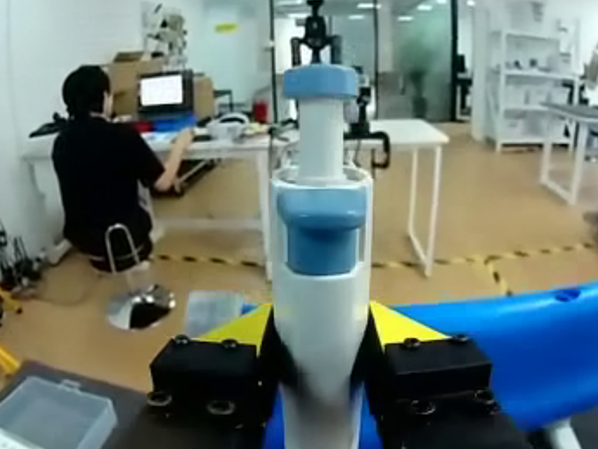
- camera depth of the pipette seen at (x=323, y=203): 0.08 m.
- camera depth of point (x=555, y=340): 0.12 m.
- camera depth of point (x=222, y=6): 4.91 m.
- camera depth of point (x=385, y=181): 3.16 m.
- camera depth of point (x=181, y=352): 0.08 m.
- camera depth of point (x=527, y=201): 2.52 m.
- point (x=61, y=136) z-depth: 1.23 m.
